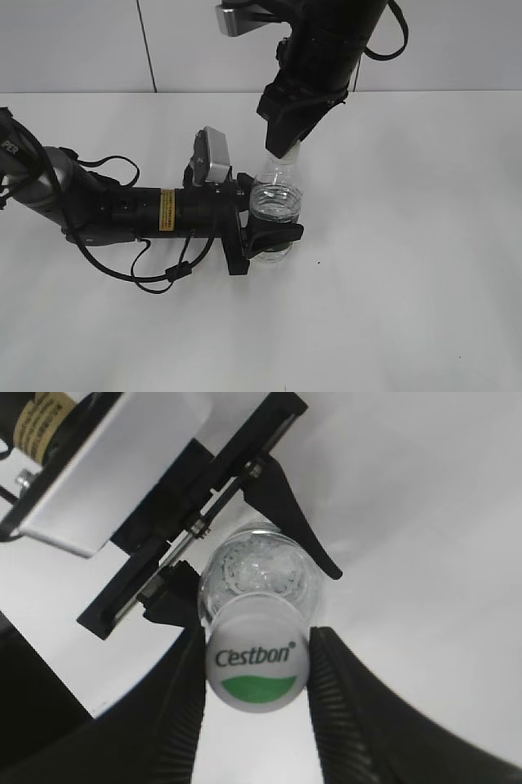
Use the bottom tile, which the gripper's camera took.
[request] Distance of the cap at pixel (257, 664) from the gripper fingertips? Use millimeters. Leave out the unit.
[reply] 9
